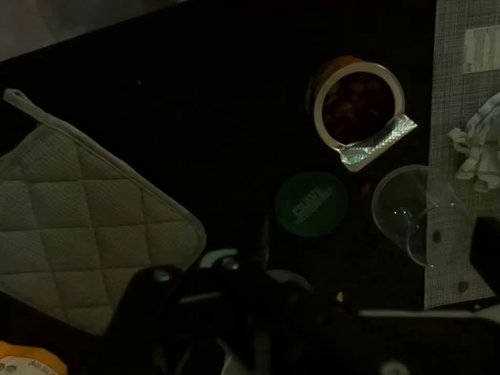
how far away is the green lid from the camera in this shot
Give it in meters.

The green lid sits about 0.448m away.

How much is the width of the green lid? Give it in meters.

I'd put it at 0.088m.

